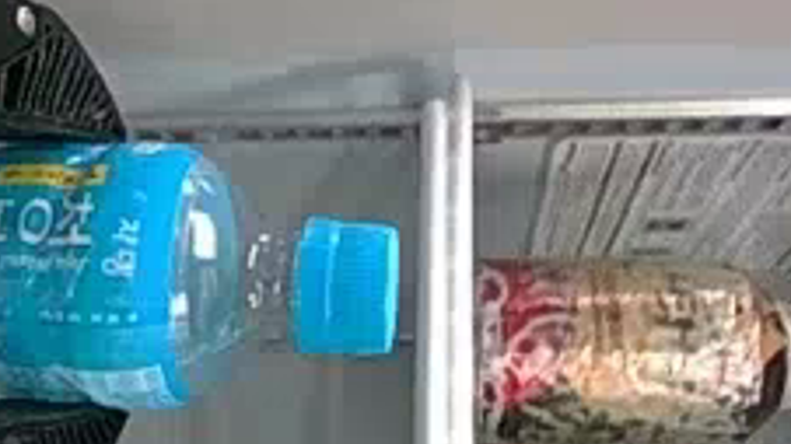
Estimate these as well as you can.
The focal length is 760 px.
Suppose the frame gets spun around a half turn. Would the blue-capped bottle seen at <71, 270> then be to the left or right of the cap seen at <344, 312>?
right

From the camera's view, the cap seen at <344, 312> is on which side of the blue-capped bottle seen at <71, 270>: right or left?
right

